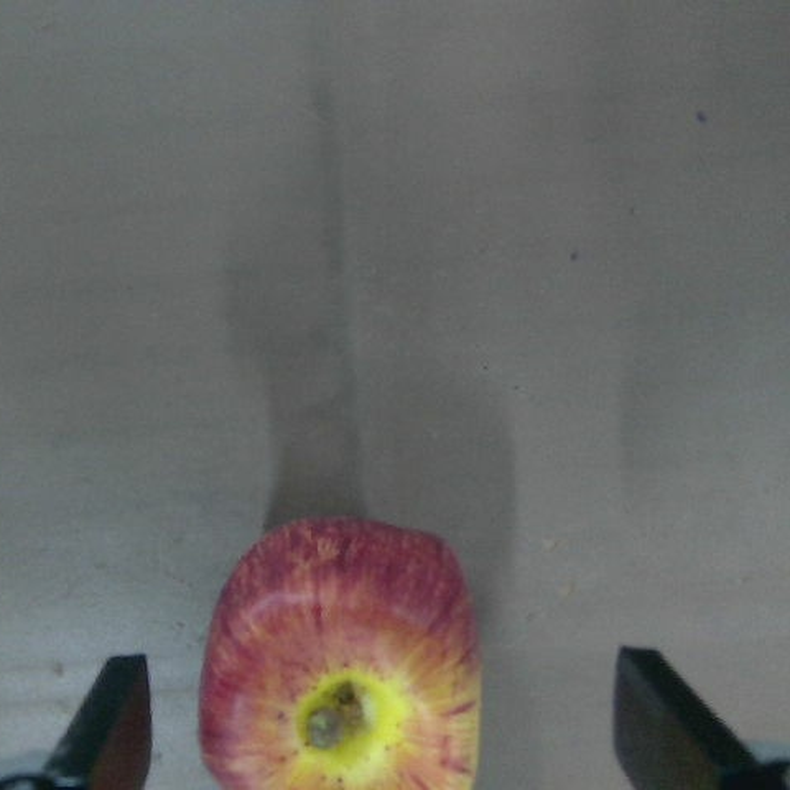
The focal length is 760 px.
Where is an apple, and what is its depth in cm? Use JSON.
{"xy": [341, 675], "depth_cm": 15.0}
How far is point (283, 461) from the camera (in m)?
0.205
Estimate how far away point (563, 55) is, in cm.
19.4
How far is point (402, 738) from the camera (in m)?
0.149
